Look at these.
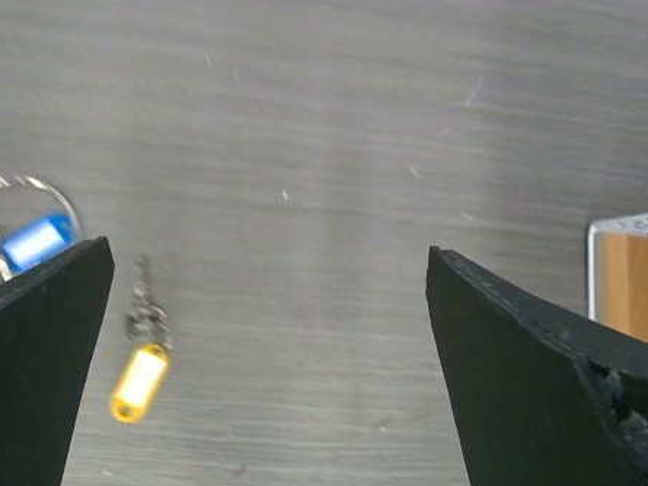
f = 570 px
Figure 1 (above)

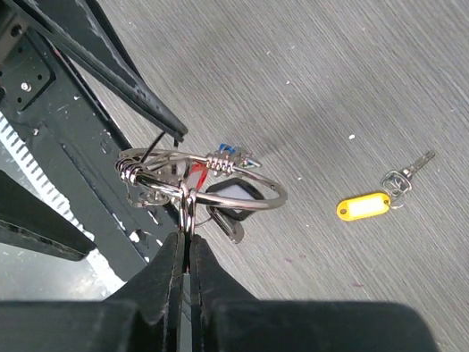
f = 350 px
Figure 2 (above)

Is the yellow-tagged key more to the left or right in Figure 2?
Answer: Right
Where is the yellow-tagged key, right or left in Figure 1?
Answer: Left
